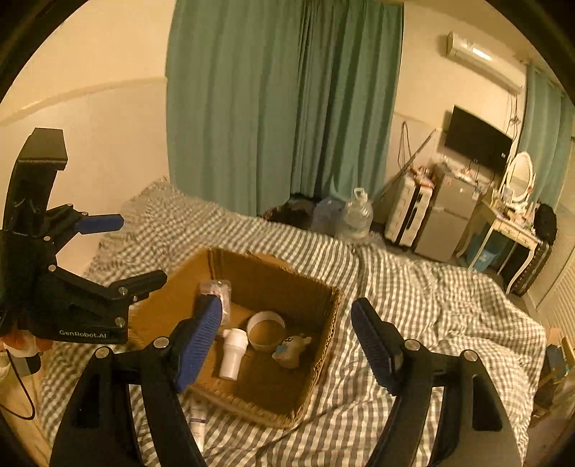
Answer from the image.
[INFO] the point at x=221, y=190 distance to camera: 135.3 cm
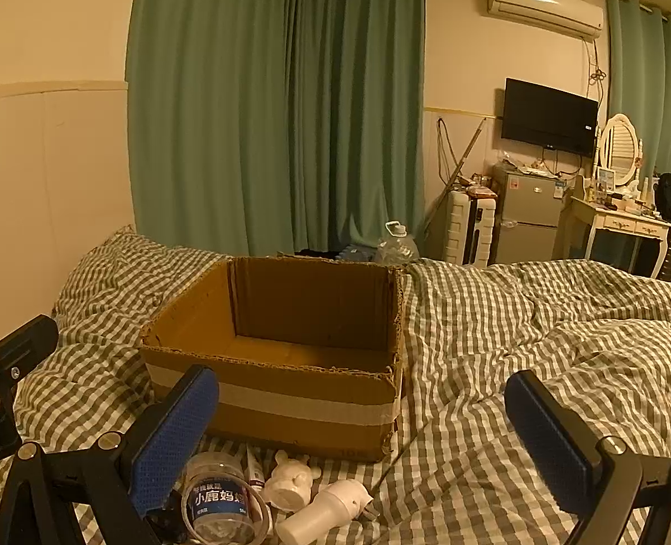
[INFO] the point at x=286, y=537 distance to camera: 23.5 cm
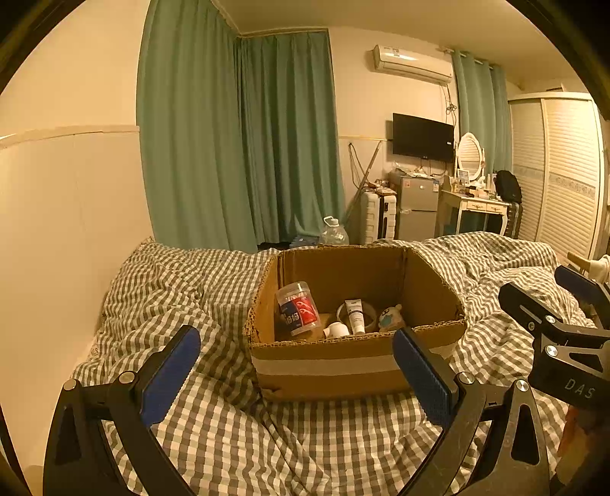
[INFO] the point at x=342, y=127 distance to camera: 200.5 cm
